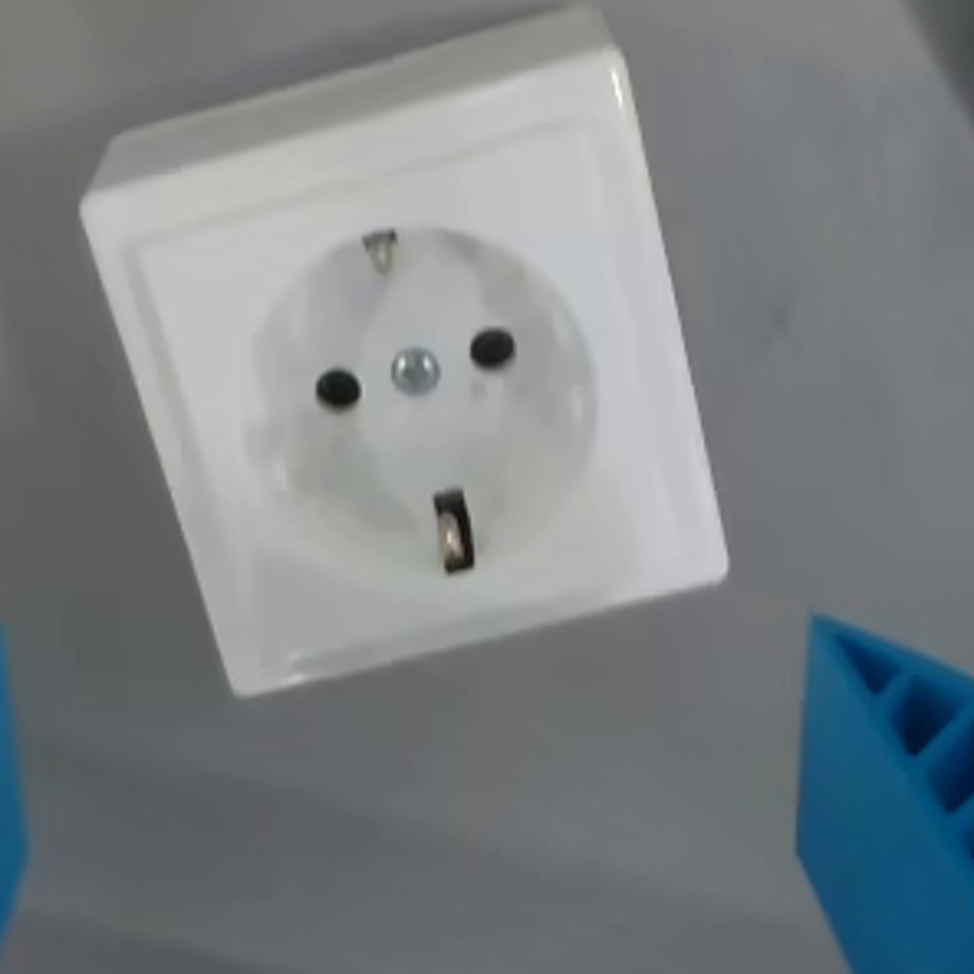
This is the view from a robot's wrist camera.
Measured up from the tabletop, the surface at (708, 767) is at 0 mm.
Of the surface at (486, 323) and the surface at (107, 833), the surface at (486, 323) is higher.
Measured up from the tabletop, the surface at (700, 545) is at 46 mm.
